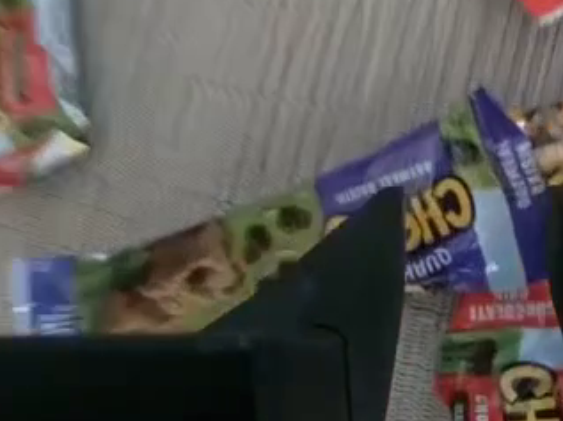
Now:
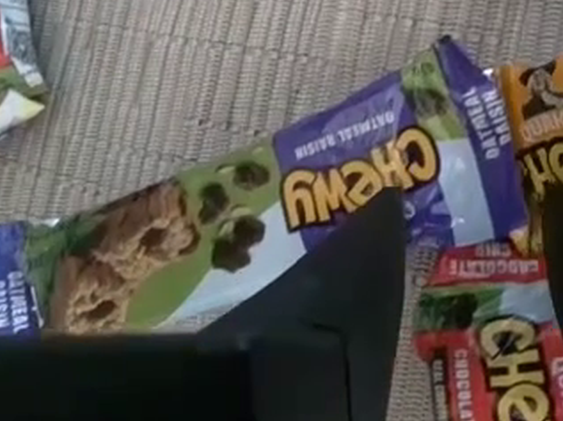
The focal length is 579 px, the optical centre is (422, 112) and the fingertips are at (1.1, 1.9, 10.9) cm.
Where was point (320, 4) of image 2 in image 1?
[353, 58]
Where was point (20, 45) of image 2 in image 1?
[68, 88]
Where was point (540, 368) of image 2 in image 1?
[557, 416]
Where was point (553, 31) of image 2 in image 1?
out of view
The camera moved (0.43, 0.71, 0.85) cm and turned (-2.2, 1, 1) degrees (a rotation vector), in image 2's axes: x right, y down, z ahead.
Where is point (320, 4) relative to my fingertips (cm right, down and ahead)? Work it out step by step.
Same point in image 1: (353, 58)
Lens distortion: small
Without the rotation = (353, 58) rotated by (2.2, -1, -1) degrees = (341, 37)
Parallax in y = 37 - 4 = 33 px
Pixels from centre = 37 - 112 = -75 px
Depth = (focal length * move down - pixels from centre * move ahead) / parallax = (579 * 0.71 - (-75) * 0.85) / 33 = (411.09 - (-63.75)) / 33 = 474.84 / 33 = 14.4 cm
Right of the camera = (x - centre x) * depth / focal length = (320 - 422) * 14.4 / 579 = -2.5 cm
Down from the camera = (y - centre y) * depth / focal length = (4 - 112) * 14.4 / 579 = -2.7 cm
From the fingertips = (right, down, depth) - fingertips = (-2.5, -2.7, 14.4) - (1.1, 1.9, 10.9) = (-3.6, -4.6, 3.5) cm
If I closed now, would that point be between the fingertips? no
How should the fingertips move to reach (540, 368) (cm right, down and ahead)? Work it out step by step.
Same point in image 1: (557, 416)
Lens distortion: small
Without the rotation = (557, 416) rotated by (2.2, -1, -1) degrees = (549, 385)
Parallax in y = 385 - 368 = 17 px
Pixels from centre = 385 - 112 = 273 px
Depth = (focal length * move down - pixels from centre * move ahead) / parallax = (579 * 0.71 - 273 * 0.85) / 17 = (411.09 - 232.05) / 17 = 179.04 / 17 = 10.5 cm
Right of the camera = (x - centre x) * depth / focal length = (540 - 422) * 10.5 / 579 = 2.1 cm
Down from the camera = (y - centre y) * depth / focal length = (368 - 112) * 10.5 / 579 = 4.6 cm
From the fingertips = (right, down, depth) - fingertips = (2.1, 4.6, 10.5) - (1.1, 1.9, 10.9) = (1.0, 2.7, -0.4) cm
If I closed now, would that point be between the fingertips? no
